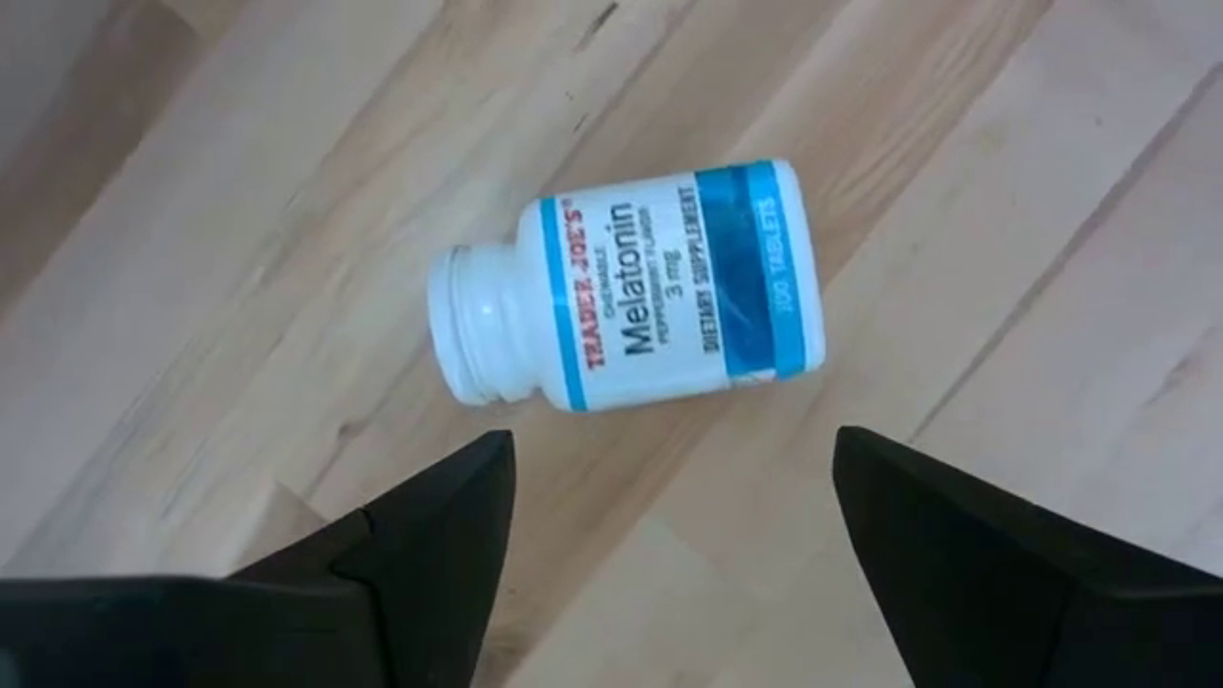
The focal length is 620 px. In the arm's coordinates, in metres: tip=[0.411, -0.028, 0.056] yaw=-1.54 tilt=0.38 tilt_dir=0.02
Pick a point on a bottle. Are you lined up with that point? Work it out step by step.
Bottle: pixel (643, 304)
Where the gripper would land: (653, 425)
Gap right in the picture ≈ -0.005 m
Gap up in the picture ≈ 0.030 m
Picture right, in the arm's axes = (cos(yaw), sin(yaw)) = (cos(-1.54), sin(-1.54)) = (0.031, -1.000)
Picture up, in the arm's axes = (-sin(yaw), cos(yaw)) = (1.000, 0.031)
Move = gap right × picture right + gap up × picture up = -0.005 × (0.031, -1.000) + 0.030 × (1.000, 0.031) = (0.030, 0.006) m
Goal = tip + move = (0.411, -0.028) + (0.030, 0.006) = (0.441, -0.022) m
Length of the move = √(0.030² + 0.006²) = 0.031 m
Lined up (within 0.02 m)? 0.031 ≥ 0.02, so no
